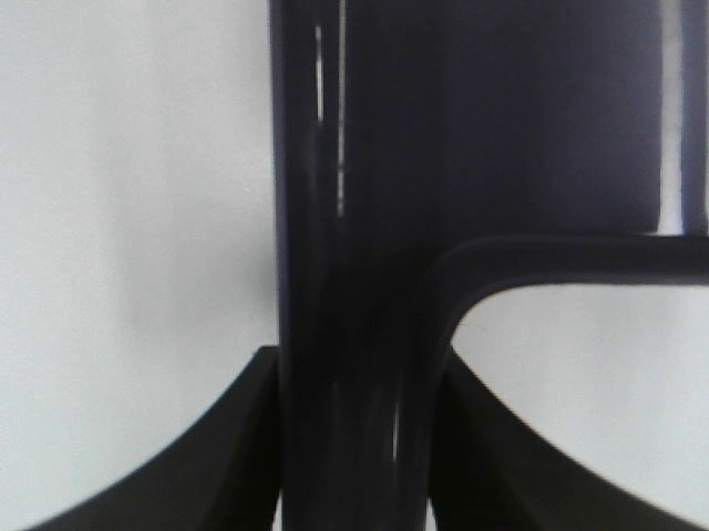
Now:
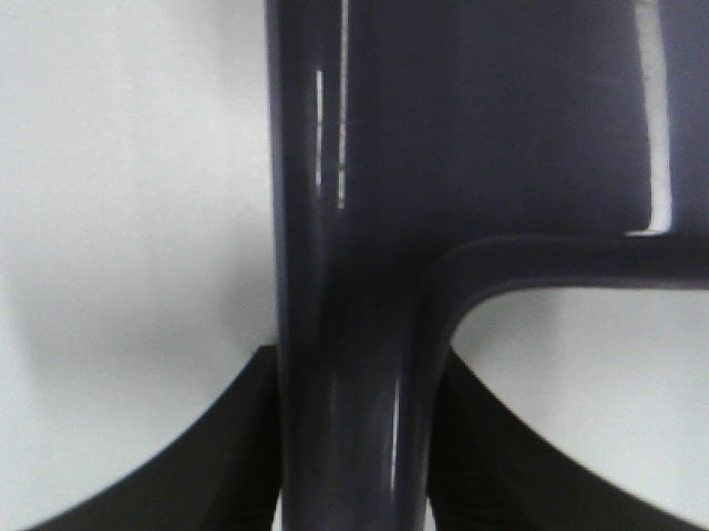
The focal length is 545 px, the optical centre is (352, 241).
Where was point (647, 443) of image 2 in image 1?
[633, 408]
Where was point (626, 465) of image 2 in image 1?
[619, 423]
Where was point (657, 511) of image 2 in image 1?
on the gripper
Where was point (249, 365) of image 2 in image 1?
on the gripper
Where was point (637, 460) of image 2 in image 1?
[626, 420]
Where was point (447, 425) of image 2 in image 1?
on the gripper
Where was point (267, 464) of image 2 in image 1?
on the gripper
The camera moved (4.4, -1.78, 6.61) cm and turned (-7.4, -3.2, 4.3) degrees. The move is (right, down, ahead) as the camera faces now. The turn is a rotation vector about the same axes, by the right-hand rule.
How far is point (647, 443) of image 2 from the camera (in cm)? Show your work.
In image 1: (633, 408)
Lens distortion: small
Corrected for the turn = (633, 408) rotated by (7.4, 3.2, -4.3) degrees = (673, 315)
Parallax in y = 315 - 443 = -128 px
Pixels from centre = 315 - 241 = 74 px
Depth = (focal length * move down - pixels from centre * move ahead) / parallax = (545 * (-1.78) - 74 * 6.61) / (-128) = (-970.1 - 489.14) / (-128) = -1459.24 / (-128) = 11.4 cm
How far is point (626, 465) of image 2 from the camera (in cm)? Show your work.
In image 1: (619, 423)
Lens distortion: small
Corrected for the turn = (619, 423) rotated by (7.4, 3.2, -4.3) degrees = (659, 331)
Parallax in y = 331 - 465 = -134 px
Pixels from centre = 331 - 241 = 90 px
Depth = (focal length * move down - pixels from centre * move ahead) / parallax = (545 * (-1.78) - 90 * 6.61) / (-134) = (-970.1 - 594.9) / (-134) = -1565 / (-134) = 11.7 cm
